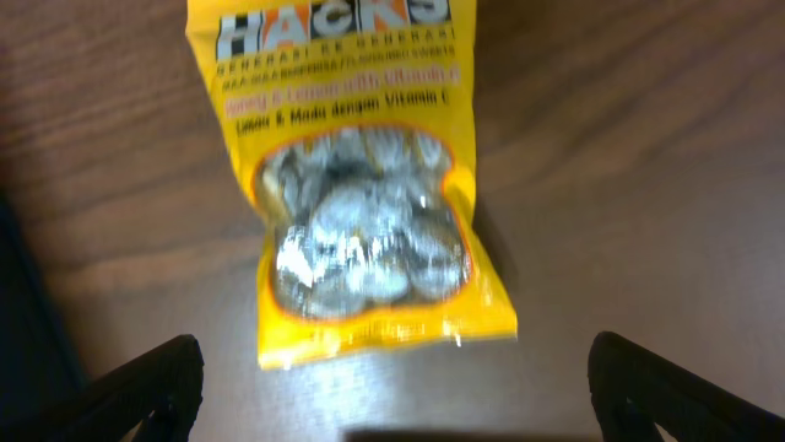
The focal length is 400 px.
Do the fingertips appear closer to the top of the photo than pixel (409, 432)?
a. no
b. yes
b.
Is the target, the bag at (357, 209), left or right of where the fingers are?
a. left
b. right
a.
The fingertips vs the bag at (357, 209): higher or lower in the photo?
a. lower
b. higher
a.
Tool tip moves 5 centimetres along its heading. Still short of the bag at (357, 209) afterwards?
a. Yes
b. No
a.
